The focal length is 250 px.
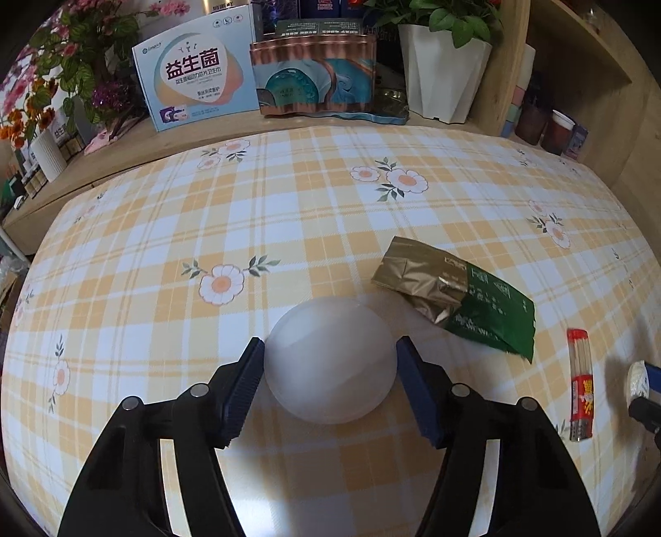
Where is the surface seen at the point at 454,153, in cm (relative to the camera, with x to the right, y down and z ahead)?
(15.0, -14.5, 25.3)

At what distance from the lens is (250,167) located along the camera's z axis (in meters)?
0.23

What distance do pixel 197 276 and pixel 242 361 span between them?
0.290 ft

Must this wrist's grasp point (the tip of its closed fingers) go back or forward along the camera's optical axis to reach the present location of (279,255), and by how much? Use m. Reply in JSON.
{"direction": "forward", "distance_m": 0.032}

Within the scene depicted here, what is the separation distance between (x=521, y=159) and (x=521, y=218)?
0.18 meters

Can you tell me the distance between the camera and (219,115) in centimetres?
41.2

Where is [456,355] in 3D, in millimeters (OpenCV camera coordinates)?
(70, 45, 123)

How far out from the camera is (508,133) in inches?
14.78

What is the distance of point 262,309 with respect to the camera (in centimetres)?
14.0

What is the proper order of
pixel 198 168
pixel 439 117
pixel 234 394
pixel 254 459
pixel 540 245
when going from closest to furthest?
1. pixel 234 394
2. pixel 254 459
3. pixel 540 245
4. pixel 198 168
5. pixel 439 117

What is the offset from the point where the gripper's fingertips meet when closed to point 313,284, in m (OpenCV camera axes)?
(-0.009, -0.029, 0.019)

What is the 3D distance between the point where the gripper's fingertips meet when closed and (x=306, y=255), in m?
0.06

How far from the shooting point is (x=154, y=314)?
0.14 m

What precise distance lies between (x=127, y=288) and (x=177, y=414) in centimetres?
14.2

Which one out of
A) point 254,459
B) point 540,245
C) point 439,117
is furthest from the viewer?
point 439,117

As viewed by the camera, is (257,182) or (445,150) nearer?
(257,182)

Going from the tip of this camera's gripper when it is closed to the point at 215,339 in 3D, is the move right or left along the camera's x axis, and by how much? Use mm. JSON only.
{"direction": "left", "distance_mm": 63}

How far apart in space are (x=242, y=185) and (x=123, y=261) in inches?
4.96

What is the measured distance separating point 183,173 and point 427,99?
1.361 ft

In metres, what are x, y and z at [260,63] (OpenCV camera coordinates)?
(-0.107, -0.333, 0.287)

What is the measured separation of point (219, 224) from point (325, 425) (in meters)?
0.16

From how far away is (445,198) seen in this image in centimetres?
19.9

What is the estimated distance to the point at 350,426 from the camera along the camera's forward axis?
10.4 cm

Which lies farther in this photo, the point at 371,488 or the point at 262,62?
the point at 262,62

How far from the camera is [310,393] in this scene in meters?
0.11

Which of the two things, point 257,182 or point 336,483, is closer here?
point 336,483

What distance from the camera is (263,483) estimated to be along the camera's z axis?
86 mm
